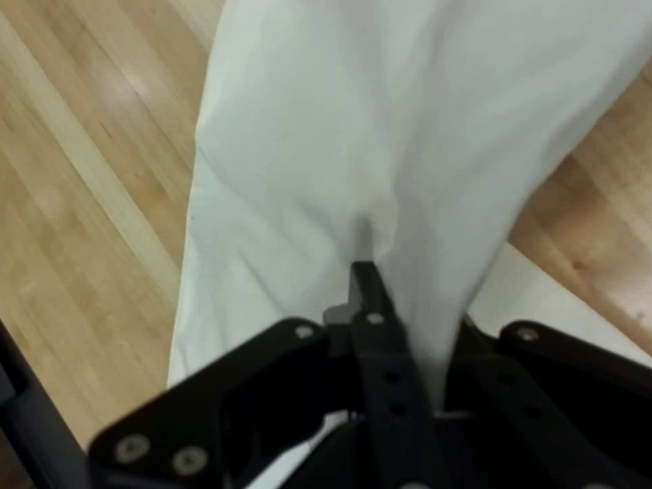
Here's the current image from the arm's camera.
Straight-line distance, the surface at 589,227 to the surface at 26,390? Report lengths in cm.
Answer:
roughly 228.6 centimeters
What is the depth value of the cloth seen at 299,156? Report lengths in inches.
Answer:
roughly 8.2 inches
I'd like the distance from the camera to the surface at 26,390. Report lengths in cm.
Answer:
roughly 197.0 centimeters
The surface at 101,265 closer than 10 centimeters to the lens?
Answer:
no
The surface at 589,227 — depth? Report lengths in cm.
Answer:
roughly 22.1 centimeters
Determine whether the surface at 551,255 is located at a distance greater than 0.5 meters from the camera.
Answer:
no
